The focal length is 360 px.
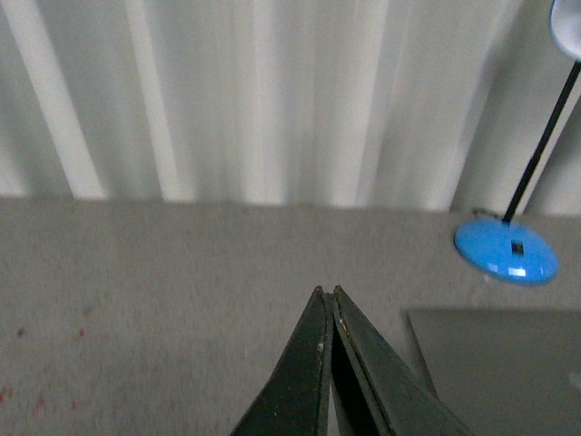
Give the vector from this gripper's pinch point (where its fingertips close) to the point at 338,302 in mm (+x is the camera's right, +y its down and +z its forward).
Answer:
(3, -2, -12)

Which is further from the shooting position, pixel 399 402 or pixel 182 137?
pixel 182 137

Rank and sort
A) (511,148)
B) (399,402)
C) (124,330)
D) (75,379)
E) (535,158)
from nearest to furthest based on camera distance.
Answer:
(399,402) < (75,379) < (124,330) < (535,158) < (511,148)

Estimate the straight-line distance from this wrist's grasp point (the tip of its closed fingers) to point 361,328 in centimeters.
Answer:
2.2

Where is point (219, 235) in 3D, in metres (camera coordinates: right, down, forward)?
(-0.106, 0.019, 0.546)

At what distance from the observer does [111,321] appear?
397 mm

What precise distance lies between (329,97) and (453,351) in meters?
0.374

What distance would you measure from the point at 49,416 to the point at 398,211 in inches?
21.54

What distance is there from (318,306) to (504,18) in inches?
21.41

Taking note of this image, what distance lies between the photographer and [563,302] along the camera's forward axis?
46.3 cm

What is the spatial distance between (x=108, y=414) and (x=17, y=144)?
1.610ft

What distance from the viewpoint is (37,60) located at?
0.492m

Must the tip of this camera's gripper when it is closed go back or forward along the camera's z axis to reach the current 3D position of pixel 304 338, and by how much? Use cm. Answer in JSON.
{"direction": "back", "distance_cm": 2.5}

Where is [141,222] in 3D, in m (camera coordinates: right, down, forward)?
(-0.233, -0.001, 0.565)

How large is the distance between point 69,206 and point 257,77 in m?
0.377

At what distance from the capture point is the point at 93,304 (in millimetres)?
415

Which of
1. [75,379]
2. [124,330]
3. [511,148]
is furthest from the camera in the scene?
[511,148]

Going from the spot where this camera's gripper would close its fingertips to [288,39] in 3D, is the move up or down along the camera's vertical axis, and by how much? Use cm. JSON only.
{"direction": "up", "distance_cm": 26.9}

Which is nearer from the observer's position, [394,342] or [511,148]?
[394,342]

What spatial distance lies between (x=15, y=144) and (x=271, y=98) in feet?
1.394

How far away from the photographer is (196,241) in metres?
0.532

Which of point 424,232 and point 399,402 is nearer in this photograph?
point 399,402

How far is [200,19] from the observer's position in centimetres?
47.9

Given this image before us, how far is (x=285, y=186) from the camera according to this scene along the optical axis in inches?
24.18

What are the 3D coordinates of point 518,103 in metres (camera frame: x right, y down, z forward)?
(0.347, -0.182, 0.544)

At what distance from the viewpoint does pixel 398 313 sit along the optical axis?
1.410ft

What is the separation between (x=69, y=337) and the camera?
0.376 m
